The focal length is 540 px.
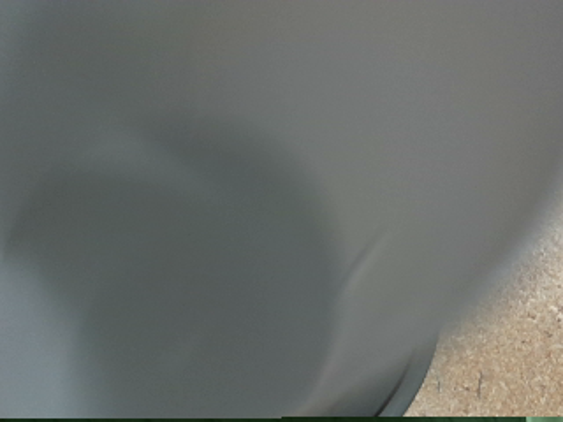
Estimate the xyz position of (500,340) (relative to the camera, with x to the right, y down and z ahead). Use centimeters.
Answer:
(6.7, 4.1, 17.2)

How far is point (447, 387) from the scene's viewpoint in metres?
0.16

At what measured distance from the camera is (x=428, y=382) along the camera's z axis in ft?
0.54

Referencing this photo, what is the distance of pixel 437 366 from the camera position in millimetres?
166

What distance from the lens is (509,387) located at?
0.545 ft

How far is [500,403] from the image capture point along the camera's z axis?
0.537 ft

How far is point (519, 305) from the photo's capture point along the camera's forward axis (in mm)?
178

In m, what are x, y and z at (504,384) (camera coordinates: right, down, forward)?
(0.065, 0.053, 0.166)

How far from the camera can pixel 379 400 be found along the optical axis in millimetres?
138

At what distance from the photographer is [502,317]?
17.6 cm

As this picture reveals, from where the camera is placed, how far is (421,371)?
0.14 meters

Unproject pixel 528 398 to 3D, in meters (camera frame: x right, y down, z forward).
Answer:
(0.073, 0.057, 0.165)
